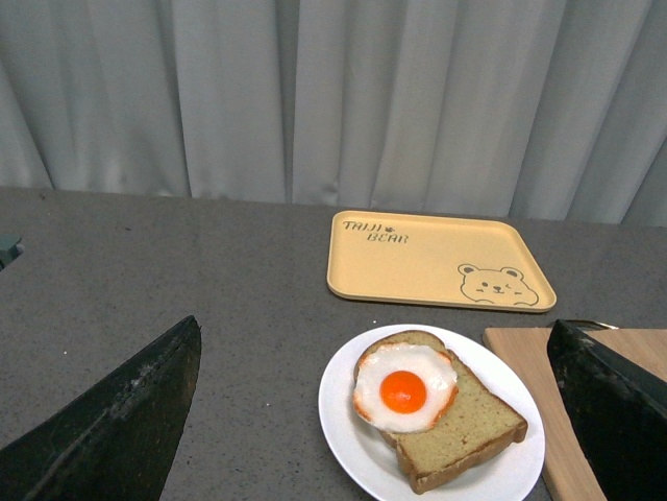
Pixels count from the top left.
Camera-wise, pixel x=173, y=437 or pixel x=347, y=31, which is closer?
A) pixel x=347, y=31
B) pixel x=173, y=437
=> B
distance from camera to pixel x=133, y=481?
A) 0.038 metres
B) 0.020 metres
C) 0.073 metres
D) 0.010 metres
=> C
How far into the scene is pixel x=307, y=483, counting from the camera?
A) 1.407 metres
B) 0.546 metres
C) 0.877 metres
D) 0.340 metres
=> D
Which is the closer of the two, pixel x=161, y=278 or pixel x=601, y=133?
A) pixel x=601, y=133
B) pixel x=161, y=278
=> B
